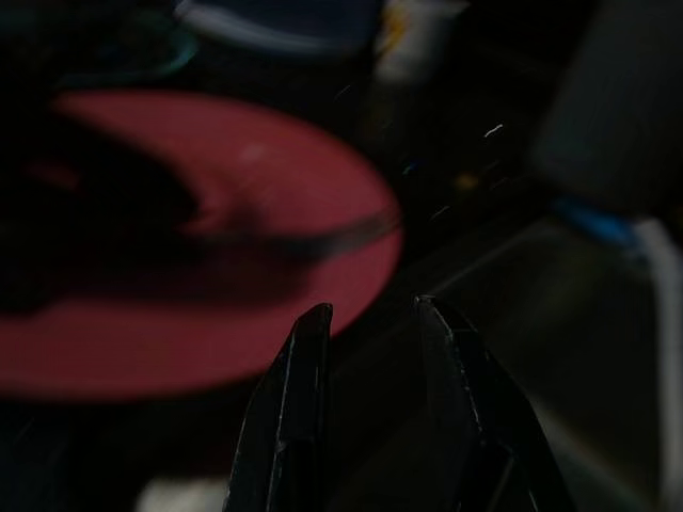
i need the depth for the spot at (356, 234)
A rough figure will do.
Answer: ~21 cm
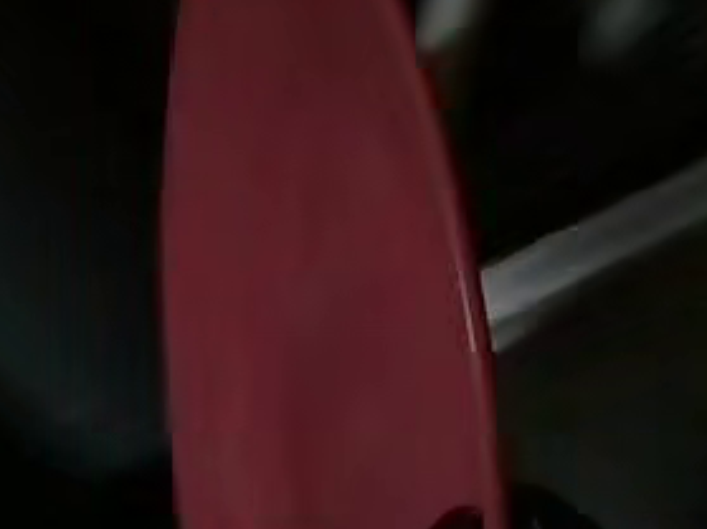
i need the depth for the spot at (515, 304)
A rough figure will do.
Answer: ~36 cm
